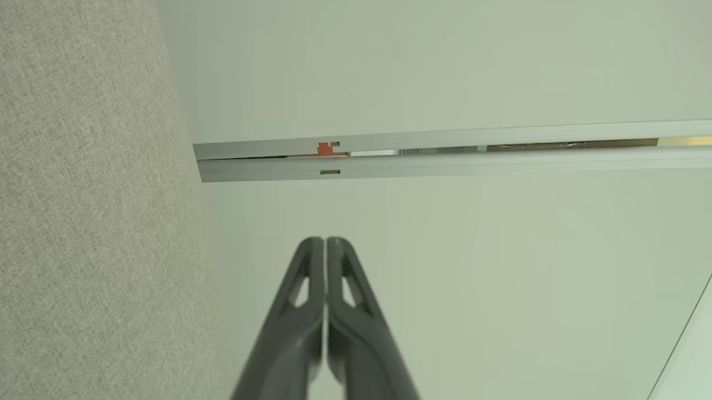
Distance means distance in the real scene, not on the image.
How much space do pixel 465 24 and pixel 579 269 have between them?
0.521 meters

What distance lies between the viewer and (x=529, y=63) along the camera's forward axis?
690mm

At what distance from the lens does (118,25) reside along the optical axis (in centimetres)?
27.3

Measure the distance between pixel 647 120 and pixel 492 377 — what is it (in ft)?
2.033

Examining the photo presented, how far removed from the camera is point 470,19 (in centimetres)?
65.6

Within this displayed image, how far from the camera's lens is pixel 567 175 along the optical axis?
78.1 cm

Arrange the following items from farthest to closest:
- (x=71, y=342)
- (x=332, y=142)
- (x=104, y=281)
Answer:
(x=332, y=142) > (x=104, y=281) > (x=71, y=342)

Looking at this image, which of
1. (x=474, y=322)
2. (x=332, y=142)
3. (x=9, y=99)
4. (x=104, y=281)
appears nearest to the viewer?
(x=9, y=99)

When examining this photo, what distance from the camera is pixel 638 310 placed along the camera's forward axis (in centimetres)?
91.9

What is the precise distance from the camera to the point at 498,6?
2.130 ft

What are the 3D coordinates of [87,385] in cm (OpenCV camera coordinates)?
(-14.5, 10.1, 21.4)

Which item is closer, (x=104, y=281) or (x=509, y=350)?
(x=104, y=281)

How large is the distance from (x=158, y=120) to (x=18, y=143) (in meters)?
0.151

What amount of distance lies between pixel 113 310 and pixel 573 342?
3.210ft

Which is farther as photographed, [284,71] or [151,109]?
[284,71]

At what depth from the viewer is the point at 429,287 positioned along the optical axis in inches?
35.03

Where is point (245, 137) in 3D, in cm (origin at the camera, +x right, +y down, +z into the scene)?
(-18.7, -10.7, 72.8)

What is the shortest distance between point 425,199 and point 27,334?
680mm

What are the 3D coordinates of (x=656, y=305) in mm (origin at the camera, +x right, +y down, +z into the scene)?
(608, 216, 914)

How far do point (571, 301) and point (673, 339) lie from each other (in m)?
0.260

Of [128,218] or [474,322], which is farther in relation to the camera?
[474,322]

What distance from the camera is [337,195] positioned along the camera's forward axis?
0.788 m

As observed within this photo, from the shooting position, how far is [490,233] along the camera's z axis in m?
0.834
